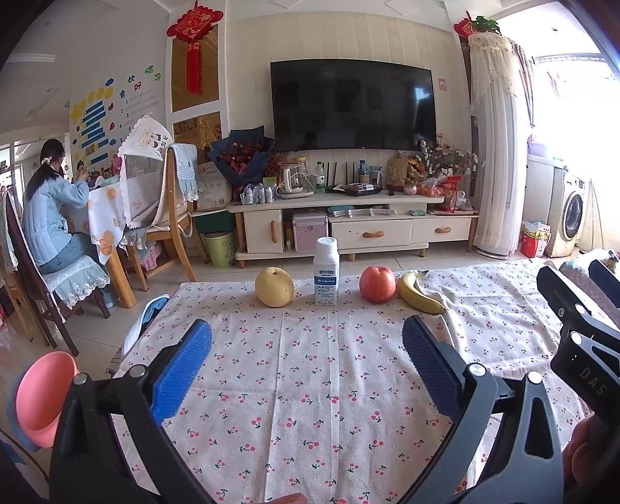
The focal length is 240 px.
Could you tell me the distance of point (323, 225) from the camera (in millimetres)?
1455

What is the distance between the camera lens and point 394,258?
1578 mm

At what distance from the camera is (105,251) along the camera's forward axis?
3.334ft

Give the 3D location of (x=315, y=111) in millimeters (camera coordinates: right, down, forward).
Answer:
(61, -971, 1426)

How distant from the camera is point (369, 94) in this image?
1.363 meters

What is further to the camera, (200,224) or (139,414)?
(200,224)

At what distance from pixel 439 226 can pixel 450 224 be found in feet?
0.339

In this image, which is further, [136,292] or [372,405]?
[136,292]

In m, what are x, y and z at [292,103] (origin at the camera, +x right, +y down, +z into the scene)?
(-0.096, -1.028, 1.395)

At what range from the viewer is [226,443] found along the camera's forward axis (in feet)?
0.697

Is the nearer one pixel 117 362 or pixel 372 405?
pixel 372 405

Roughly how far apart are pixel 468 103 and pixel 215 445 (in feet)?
7.873

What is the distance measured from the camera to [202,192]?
1.533 meters

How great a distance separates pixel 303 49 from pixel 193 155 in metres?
1.114

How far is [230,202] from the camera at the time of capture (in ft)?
4.994

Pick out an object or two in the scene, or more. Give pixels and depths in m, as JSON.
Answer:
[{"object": "cherry-print cloth", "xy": [295, 372], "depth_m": 0.327}, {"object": "small bottle", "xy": [326, 272], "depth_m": 0.449}, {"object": "table", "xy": [310, 388], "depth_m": 0.298}, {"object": "yellow pear", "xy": [273, 287], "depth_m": 0.459}, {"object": "television", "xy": [353, 105], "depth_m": 1.404}, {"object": "cream cabinet", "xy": [348, 221], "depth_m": 1.471}]

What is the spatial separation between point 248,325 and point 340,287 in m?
0.223

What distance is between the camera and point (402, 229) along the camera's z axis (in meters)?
1.491
